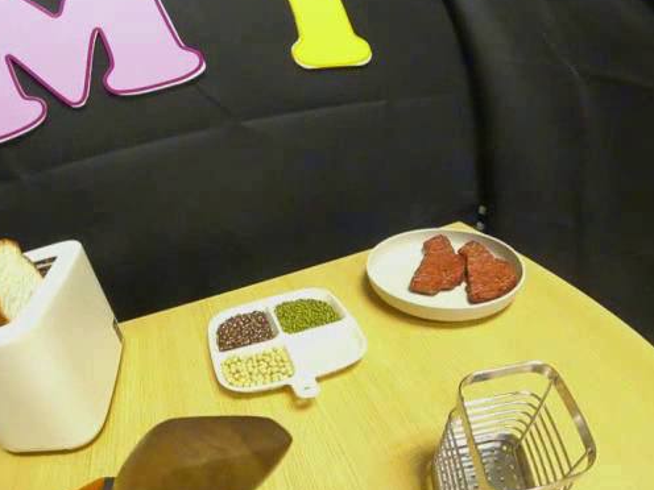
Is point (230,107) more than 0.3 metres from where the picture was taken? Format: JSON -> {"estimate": true}
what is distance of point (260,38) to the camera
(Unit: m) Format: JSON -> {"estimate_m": 0.595}
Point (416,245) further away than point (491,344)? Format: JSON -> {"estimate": true}
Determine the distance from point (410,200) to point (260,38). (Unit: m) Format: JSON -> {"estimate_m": 0.423}
